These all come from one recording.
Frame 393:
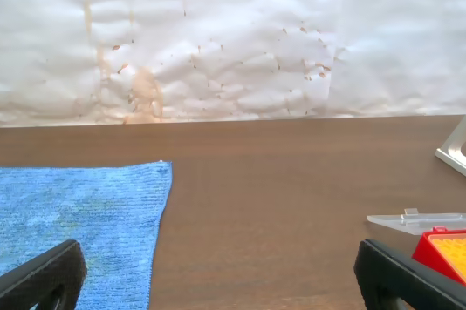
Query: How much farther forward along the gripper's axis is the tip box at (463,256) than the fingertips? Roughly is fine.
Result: 126 millimetres
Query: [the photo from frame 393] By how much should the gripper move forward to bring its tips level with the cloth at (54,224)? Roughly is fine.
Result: 188 millimetres
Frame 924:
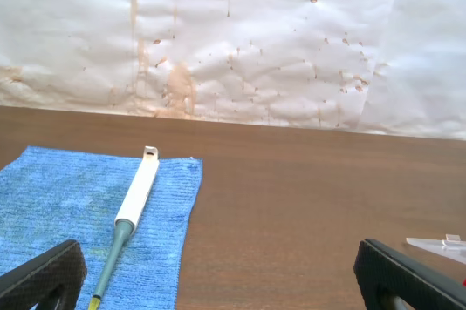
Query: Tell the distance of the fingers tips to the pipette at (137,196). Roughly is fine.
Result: 281 millimetres
